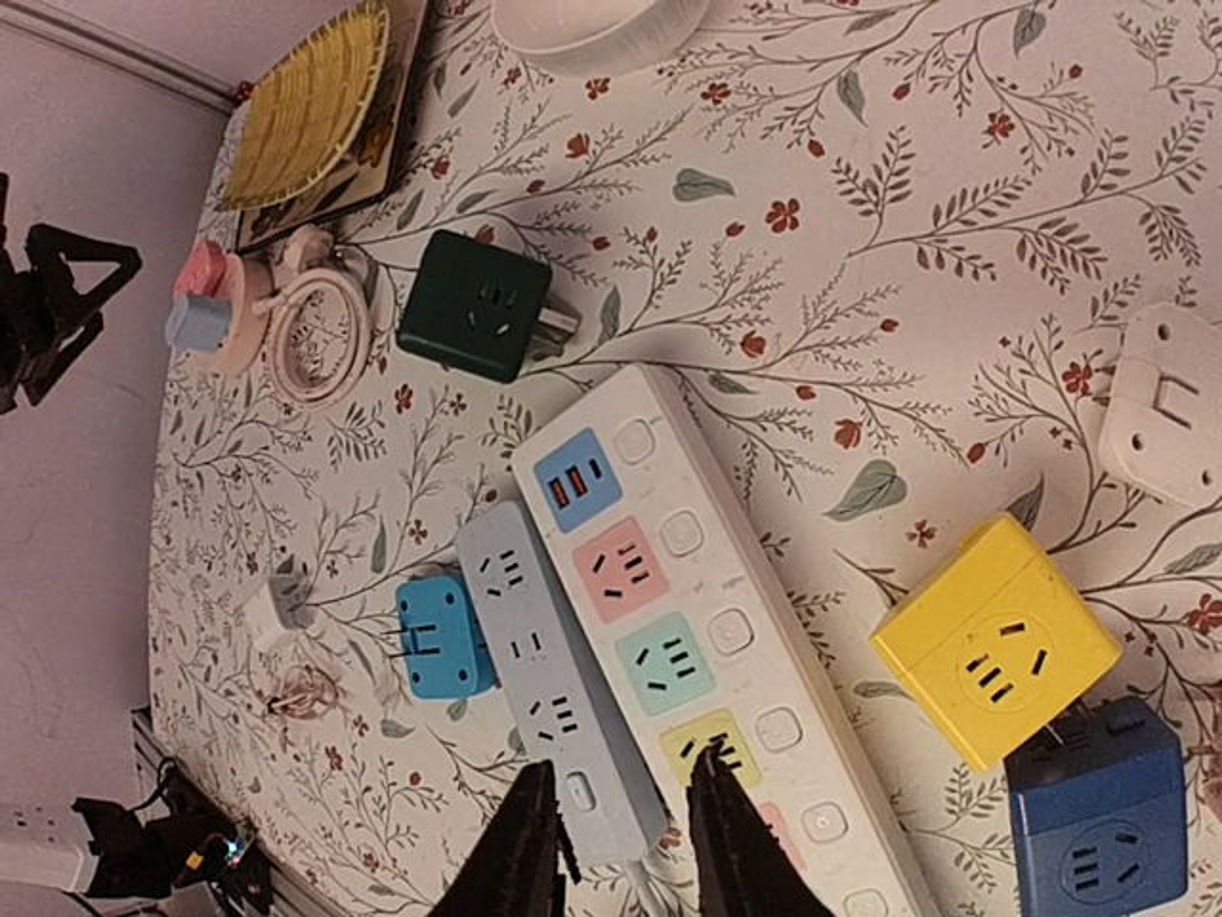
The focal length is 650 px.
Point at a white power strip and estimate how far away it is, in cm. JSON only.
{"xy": [701, 648], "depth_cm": 23.9}
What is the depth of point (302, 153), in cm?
43.1
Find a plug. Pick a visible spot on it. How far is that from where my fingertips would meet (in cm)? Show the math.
Where the fingertips would meet: pixel (622, 788), depth: about 9.3 cm
Plug: pixel (478, 314), depth: about 27.3 cm
Ahead = object depth - fingertip depth = 27.3 - 9.3 = 18.0 cm
Right of the fingertips: about -6.0 cm
Down from the fingertips: about -11.3 cm
Straight-line distance = sqrt(ahead^2 + right^2 + down^2) = sqrt(18.0^2 + (-6.0)^2 + (-11.3)^2) = 22.1 cm
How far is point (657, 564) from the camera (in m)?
0.25
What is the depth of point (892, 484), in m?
0.24
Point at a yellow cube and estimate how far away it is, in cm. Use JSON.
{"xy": [995, 644], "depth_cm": 16.4}
